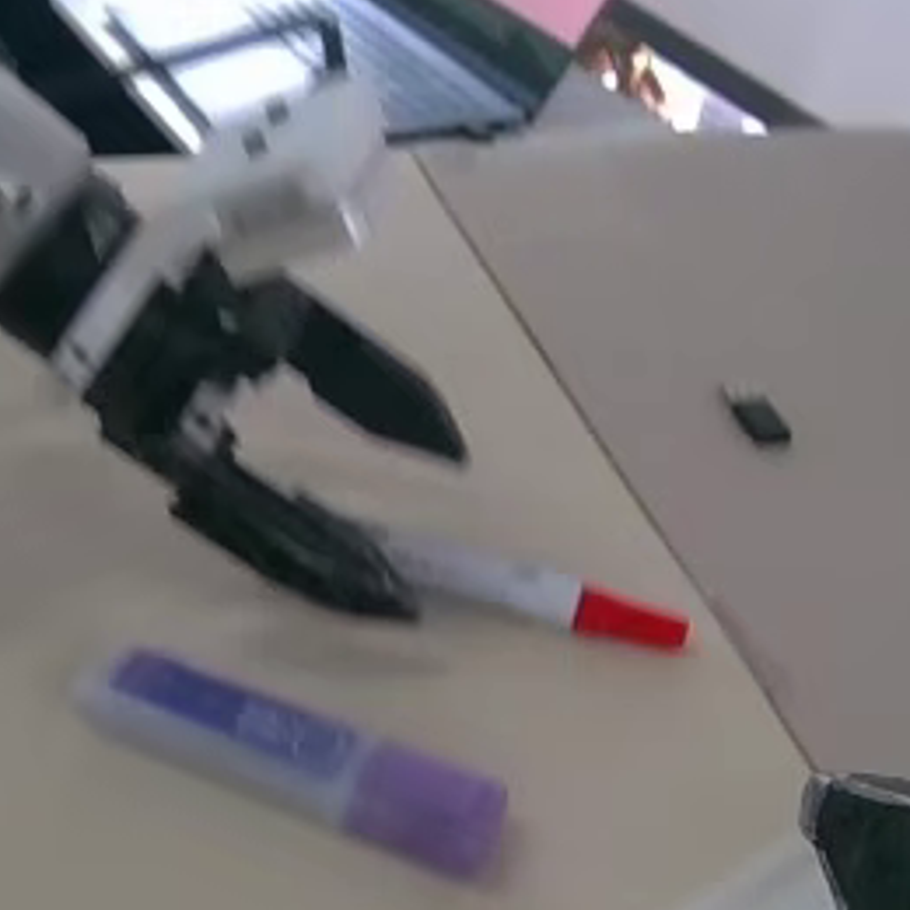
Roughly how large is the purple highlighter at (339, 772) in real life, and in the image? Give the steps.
True size ≈ 10.9 cm
Endpoints: (92, 669), (499, 839)
Size in pixels = √((499 − 92)² + (839 − 669)²) = 441 px
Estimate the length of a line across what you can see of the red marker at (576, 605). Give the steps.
True size ≈ 8.8 cm
Endpoints: (388, 551), (687, 637)
Size in pixels = √((687 − 388)² + (637 − 551)²) = 311 px
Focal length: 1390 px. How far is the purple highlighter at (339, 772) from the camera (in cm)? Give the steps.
Depth = focal length × true size ÷ size in pixels = 1390 × 10.9 ÷ 441 = 34.4 cm
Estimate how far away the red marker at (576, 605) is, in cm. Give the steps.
Depth = focal length × true size ÷ size in pixels = 1390 × 8.8 ÷ 311 = 39.3 cm
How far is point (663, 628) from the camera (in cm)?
39.2
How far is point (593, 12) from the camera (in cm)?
102.5
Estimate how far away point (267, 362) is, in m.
0.360
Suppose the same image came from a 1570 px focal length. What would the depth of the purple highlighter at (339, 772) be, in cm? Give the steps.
Depth = focal length × true size ÷ size in pixels = 1570 × 10.9 ÷ 441 = 38.8 cm
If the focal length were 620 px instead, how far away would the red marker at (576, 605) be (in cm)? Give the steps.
Depth = focal length × true size ÷ size in pixels = 620 × 8.8 ÷ 311 = 17.5 cm
